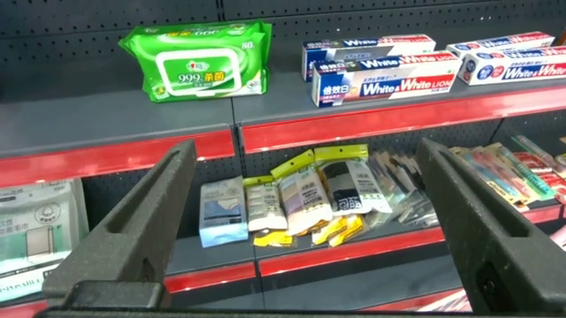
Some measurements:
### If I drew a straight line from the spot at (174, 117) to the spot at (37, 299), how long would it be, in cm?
Estimated: 58 cm.

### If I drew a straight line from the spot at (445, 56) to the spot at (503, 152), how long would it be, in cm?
Estimated: 67 cm.

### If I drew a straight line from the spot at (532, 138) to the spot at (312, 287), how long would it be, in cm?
Estimated: 89 cm.

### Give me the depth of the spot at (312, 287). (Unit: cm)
Approximately 100 cm.

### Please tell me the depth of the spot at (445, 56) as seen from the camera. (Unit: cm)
About 44 cm.

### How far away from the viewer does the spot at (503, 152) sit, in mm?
Estimated at 914 mm.

